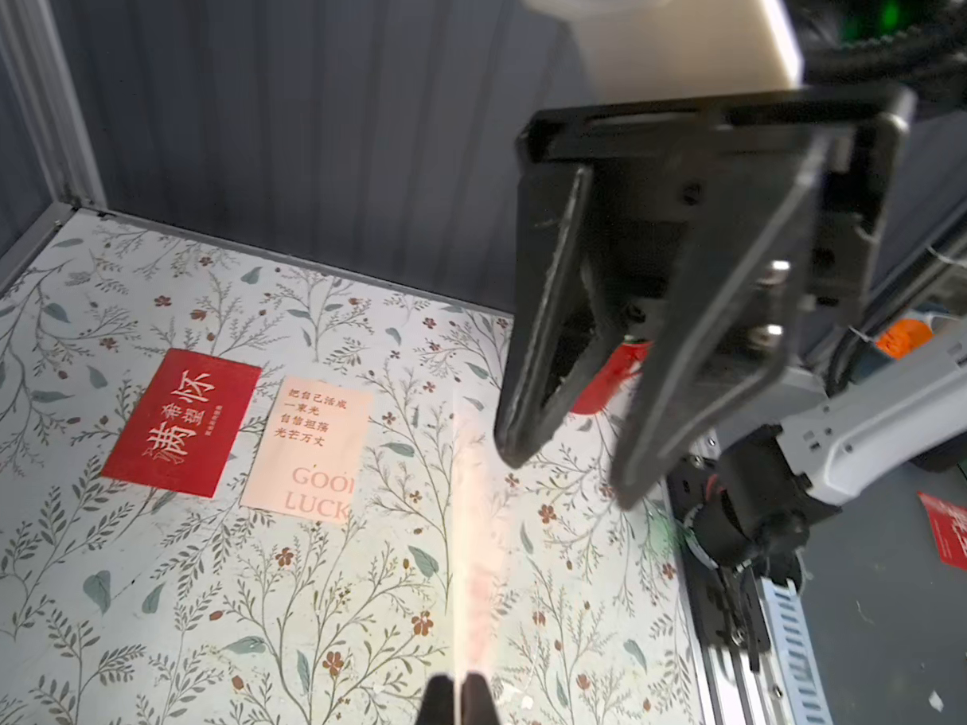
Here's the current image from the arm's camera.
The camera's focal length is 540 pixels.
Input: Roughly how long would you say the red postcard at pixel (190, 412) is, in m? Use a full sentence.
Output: The maximum extent of the red postcard at pixel (190, 412) is roughly 0.135 m.
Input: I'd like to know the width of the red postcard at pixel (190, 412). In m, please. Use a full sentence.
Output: In reality, the red postcard at pixel (190, 412) is 0.093 m wide.
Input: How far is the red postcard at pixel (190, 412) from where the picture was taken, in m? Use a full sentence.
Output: In this image, the depth of the red postcard at pixel (190, 412) is roughly 0.506 m.
